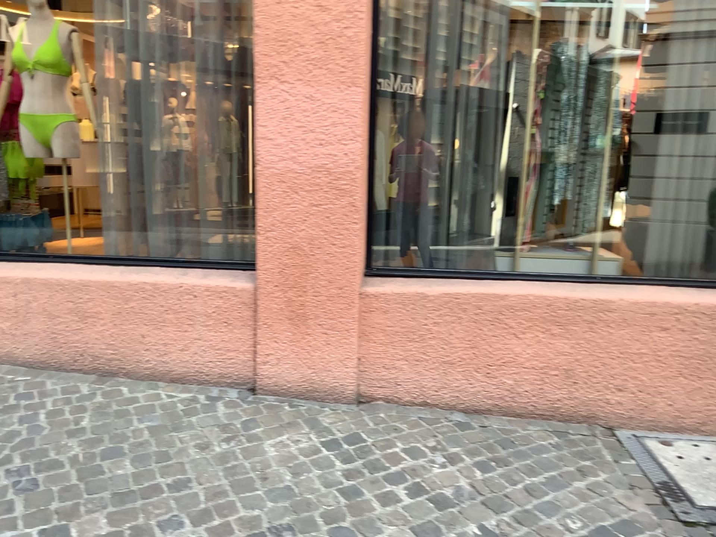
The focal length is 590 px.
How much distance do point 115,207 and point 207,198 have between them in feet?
1.75

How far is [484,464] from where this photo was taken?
8.02 feet

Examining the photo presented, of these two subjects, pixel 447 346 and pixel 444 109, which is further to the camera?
pixel 444 109

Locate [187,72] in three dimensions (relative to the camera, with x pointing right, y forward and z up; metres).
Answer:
(-0.88, 3.17, 1.05)

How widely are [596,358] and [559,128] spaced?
131 cm

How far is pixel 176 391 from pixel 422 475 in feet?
4.19

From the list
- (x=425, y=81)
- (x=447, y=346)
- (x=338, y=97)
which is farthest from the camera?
(x=425, y=81)

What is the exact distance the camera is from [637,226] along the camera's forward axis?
3.18 meters

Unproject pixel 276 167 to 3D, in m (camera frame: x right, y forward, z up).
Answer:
(-0.35, 2.72, 0.46)

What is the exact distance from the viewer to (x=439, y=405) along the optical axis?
291 centimetres

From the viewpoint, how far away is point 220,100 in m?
3.19

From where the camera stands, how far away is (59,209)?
12.8ft

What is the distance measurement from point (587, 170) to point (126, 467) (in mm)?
2749

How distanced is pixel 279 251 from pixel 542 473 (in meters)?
1.49

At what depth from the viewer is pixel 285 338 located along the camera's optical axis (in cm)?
289

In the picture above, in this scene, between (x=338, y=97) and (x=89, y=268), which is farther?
(x=89, y=268)

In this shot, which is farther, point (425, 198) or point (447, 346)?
point (425, 198)

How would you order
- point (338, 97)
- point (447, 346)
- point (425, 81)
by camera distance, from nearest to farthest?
point (338, 97), point (447, 346), point (425, 81)

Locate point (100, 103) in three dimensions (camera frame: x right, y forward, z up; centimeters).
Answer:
(-139, 328, 91)

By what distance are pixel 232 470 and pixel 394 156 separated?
1759 mm

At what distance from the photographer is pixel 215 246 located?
3340 mm

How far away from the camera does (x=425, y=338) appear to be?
9.45 ft

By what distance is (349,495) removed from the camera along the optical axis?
86.5 inches
